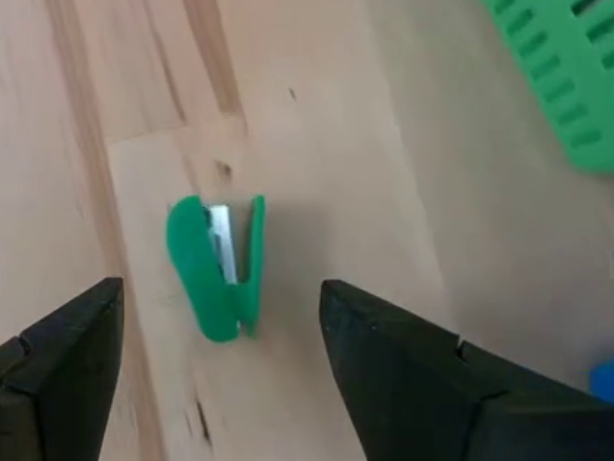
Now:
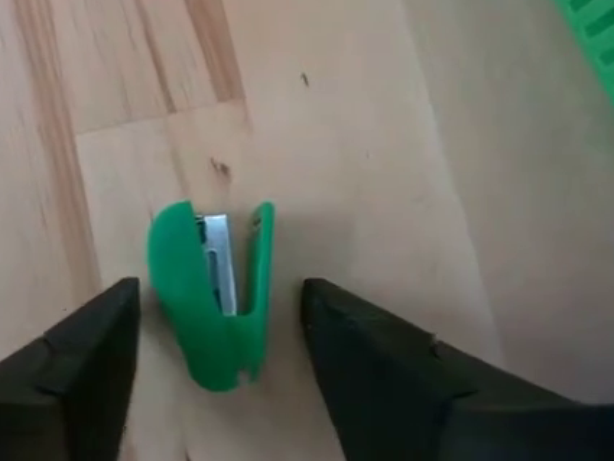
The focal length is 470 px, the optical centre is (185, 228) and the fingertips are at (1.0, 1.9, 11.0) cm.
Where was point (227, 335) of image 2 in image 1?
[228, 299]
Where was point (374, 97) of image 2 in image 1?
[348, 109]
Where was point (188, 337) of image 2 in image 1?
[197, 302]
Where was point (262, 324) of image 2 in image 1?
[256, 289]
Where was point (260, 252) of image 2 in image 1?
[254, 234]
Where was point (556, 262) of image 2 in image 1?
[499, 249]
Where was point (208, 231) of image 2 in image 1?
[213, 219]
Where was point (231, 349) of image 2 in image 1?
[232, 309]
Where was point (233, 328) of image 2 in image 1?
[233, 293]
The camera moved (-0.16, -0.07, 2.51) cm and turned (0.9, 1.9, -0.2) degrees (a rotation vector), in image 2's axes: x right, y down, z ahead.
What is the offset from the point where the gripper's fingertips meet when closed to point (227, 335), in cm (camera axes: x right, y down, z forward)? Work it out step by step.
Same point in image 1: (228, 299)
Lens distortion: small
With the camera's turn undone = (228, 299) rotated by (-0.9, -1.9, 0.2) degrees = (212, 307)
Disparity in y = 307 - 335 = -28 px
Pixels from centre = 307 - 228 = 79 px
Depth = (focal length × move down - pixels from centre × move ahead) / disparity = (470 × (-0.07) - 79 × 2.51) / (-28) = (-32.9 - 198.29) / (-28) = -231.19 / (-28) = 8.3 cm
Right of the camera = (x - centre x) × depth / focal length = (227 - 185) × 8.3 / 470 = 0.7 cm
Down from the camera = (y - centre y) × depth / focal length = (335 - 228) × 8.3 / 470 = 1.9 cm
From the fingertips = (right, down, depth) - fingertips = (0.7, 1.9, 8.3) - (1.0, 1.9, 11.0) = (-0.3, 0.0, -2.7) cm
Would closing now pinch that exact spot? maybe
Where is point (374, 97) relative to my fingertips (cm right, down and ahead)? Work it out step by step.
Same point in image 1: (348, 109)
Lens distortion: small
With the camera's turn undone = (348, 109) rotated by (-0.9, -1.9, 0.2) degrees = (331, 119)
Disparity in x = 331 - 374 = -43 px
Pixels from centre = 331 - 185 = 146 px
Depth = (focal length × move right - pixels from centre × move ahead) / disparity = (470 × (-0.16) - 146 × 2.51) / (-43) = (-75.2 - 366.46) / (-43) = -441.66 / (-43) = 10.3 cm
Right of the camera = (x - centre x) × depth / focal length = (374 - 185) × 10.3 / 470 = 4.1 cm
Down from the camera = (y - centre y) × depth / focal length = (97 - 228) × 10.3 / 470 = -2.9 cm
From the fingertips = (right, down, depth) - fingertips = (4.1, -2.9, 10.3) - (1.0, 1.9, 11.0) = (3.1, -4.8, -0.7) cm
Would closing now pinch that exact spot? no
